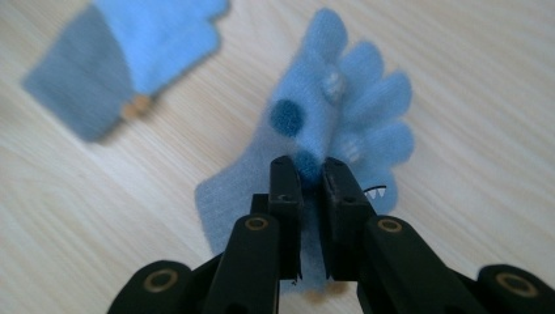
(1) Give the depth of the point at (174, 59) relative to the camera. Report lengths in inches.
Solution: 6.8 inches.
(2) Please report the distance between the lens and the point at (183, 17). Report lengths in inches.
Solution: 6.9 inches.
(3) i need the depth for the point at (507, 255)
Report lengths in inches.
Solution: 6.6 inches.
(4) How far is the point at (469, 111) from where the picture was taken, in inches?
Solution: 6.9 inches.
